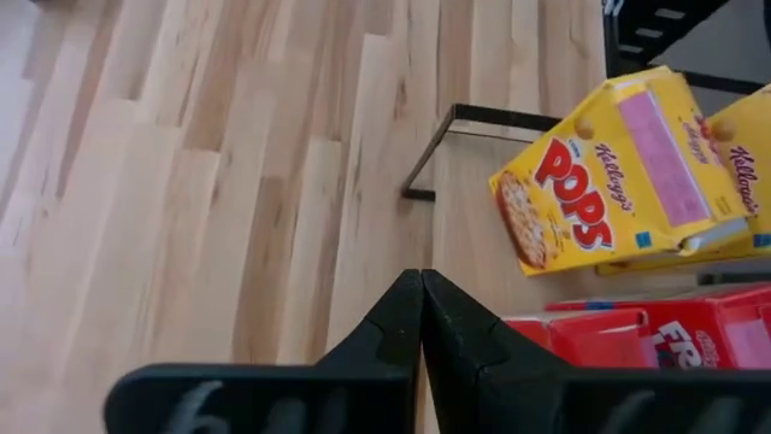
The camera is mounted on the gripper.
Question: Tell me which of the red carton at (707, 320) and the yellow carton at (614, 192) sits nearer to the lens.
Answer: the red carton

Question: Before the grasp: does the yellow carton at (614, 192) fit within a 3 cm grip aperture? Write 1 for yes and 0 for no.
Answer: 0

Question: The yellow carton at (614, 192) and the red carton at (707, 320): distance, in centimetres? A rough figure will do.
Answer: 6 cm

